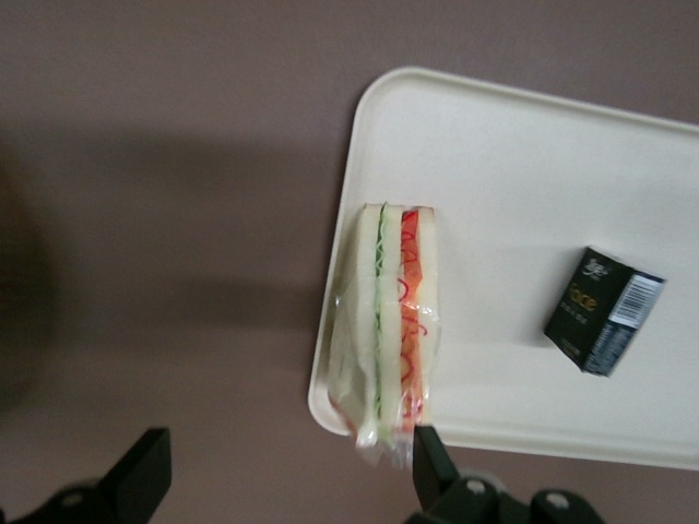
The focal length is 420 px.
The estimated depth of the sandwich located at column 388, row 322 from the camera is 23.3 centimetres.
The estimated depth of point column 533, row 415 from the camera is 35.8 centimetres.
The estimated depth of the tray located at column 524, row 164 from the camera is 28.9 centimetres.
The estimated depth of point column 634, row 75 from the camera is 27.6 centimetres.
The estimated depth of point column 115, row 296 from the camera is 30.3 centimetres.
